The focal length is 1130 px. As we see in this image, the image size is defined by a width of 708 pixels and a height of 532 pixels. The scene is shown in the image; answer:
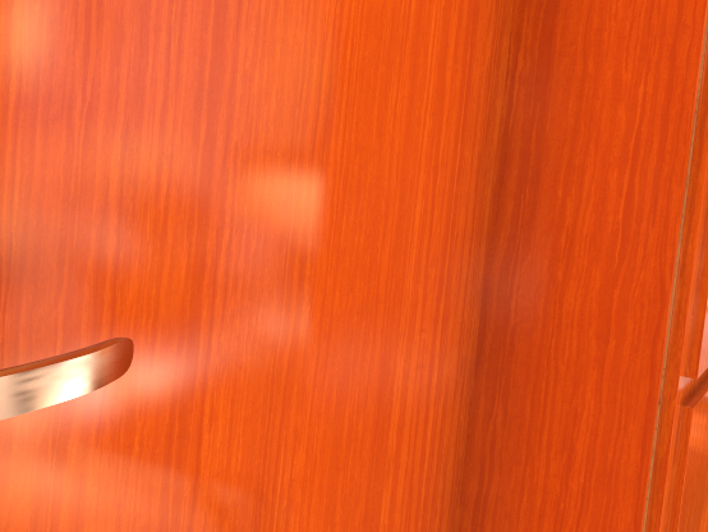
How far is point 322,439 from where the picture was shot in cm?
150

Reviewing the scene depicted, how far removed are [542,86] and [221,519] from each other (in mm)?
930

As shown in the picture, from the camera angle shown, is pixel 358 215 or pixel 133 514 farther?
pixel 358 215

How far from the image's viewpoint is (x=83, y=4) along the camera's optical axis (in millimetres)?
967

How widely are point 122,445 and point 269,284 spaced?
0.27m

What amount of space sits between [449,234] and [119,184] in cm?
82

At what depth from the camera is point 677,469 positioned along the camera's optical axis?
6.28ft

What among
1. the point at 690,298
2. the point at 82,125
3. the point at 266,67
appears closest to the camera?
the point at 82,125

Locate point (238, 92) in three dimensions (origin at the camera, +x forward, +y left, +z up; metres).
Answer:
(1.19, 0.12, 0.18)

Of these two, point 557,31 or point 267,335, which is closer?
point 267,335

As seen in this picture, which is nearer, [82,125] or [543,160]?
[82,125]

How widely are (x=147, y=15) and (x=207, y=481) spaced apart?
515mm

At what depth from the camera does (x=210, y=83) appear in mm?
1146

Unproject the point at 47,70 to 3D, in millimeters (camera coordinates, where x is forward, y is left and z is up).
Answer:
(945, 249, 160)

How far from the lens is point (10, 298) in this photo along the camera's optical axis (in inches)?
37.6

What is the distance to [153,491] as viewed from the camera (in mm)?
1183

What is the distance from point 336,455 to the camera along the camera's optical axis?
1.55m

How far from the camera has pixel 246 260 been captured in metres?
1.26

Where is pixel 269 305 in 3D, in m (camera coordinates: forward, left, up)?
(1.32, 0.10, -0.04)

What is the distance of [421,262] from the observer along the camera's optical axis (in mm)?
1698

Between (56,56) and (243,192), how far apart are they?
324 mm

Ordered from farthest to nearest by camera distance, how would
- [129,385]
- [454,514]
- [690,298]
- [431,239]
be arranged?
[454,514] → [690,298] → [431,239] → [129,385]

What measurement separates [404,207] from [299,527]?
0.46 meters
